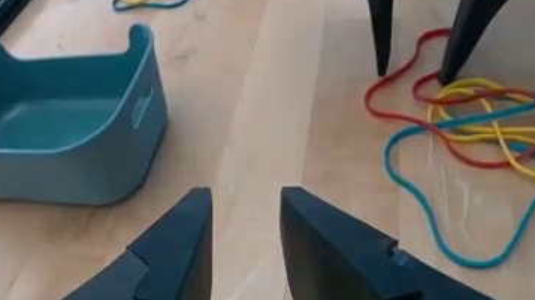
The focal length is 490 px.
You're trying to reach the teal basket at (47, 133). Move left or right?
Pretty sure it's left.
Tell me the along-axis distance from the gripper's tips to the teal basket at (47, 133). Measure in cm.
21.2 cm in the pointing direction.
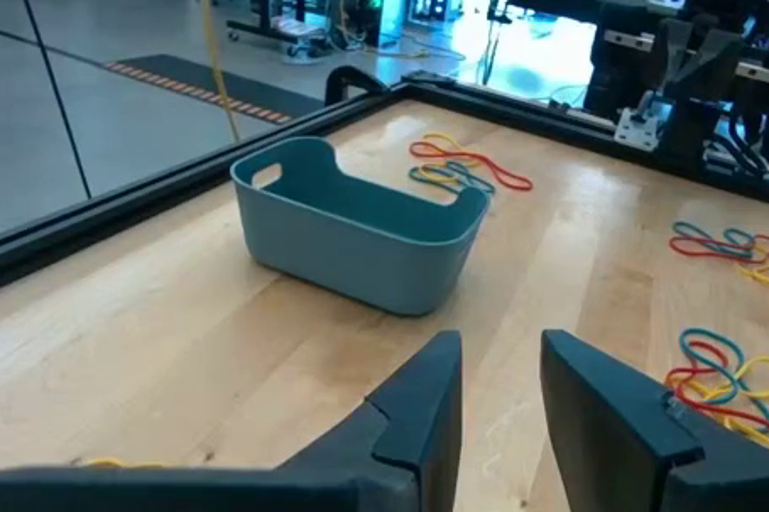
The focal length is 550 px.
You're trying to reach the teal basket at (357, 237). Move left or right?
Pretty sure it's left.
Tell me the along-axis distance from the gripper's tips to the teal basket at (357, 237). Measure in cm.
20.0 cm in the pointing direction.
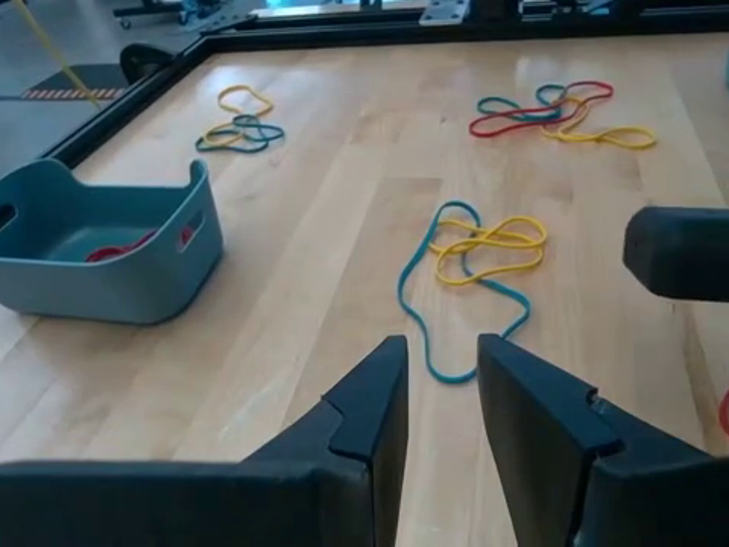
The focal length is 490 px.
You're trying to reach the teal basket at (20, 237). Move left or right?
Pretty sure it's left.
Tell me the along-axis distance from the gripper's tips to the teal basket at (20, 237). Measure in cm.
22.8 cm in the pointing direction.
